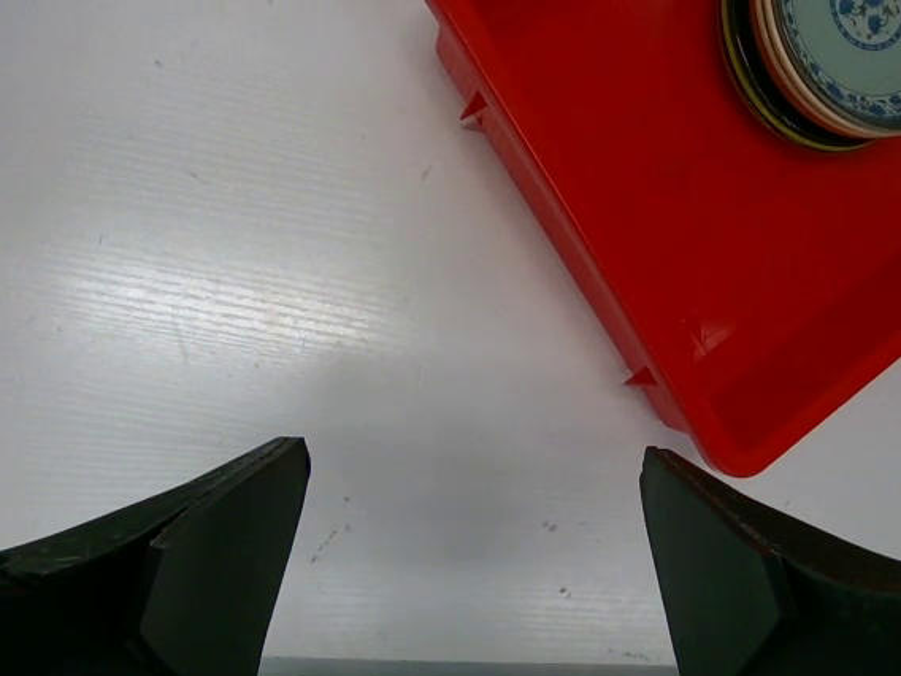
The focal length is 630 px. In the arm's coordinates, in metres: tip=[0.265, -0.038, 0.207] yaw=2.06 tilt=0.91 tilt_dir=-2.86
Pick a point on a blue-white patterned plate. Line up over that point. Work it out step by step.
Blue-white patterned plate: at (895, 64)
Where the gripper would land: (391, 416)
Error right in the picture: about 0.279 m
Error up in the picture: about 0.204 m
Picture right, in the arm's axes = (cos(yaw), sin(yaw)) = (cos(2.06), sin(2.06)) = (-0.470, 0.883)
Picture up, in the arm's axes = (-sin(yaw), cos(yaw)) = (-0.883, -0.470)
Move = error right * picture right + error up * picture up = 0.279 * (-0.470, 0.883) + 0.204 * (-0.883, -0.470) = (-0.311, 0.150) m
Target = tip + move = (0.265, -0.038) + (-0.311, 0.150) = (-0.046, 0.112) m
Distance to move = sqrt((-0.311)^2 + 0.150^2) = 0.345 m
Lined up to begin with (within 0.02 m)? 0.345 >= 0.02, so no
